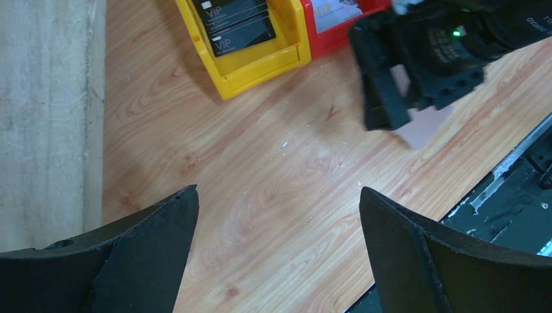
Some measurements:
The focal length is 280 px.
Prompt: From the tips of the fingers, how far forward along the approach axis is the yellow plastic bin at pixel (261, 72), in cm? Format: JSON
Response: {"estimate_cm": 20.6}

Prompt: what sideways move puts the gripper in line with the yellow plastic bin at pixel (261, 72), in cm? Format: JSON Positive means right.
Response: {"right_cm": -2.2}

